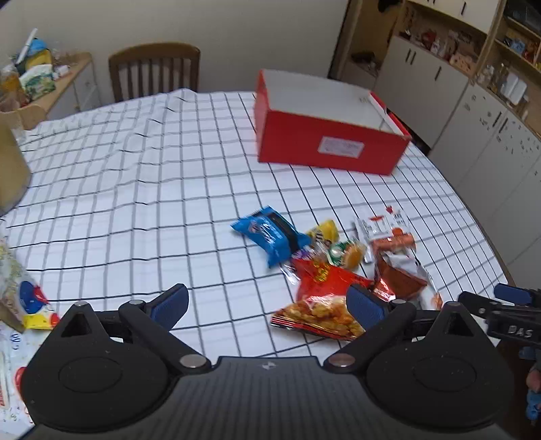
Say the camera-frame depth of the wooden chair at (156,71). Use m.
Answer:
0.945 m
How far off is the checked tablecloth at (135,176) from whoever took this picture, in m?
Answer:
0.368 m
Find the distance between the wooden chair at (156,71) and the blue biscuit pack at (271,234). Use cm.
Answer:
111.1 cm
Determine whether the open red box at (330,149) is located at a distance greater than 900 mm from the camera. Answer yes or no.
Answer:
no
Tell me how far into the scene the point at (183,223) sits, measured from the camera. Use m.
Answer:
0.333 m
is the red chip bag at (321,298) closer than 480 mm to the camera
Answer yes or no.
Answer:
yes
